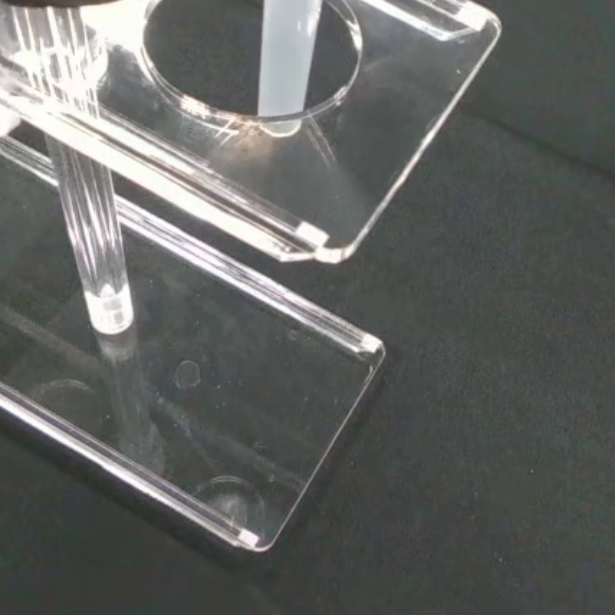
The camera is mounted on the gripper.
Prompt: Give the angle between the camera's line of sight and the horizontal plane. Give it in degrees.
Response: about 61°

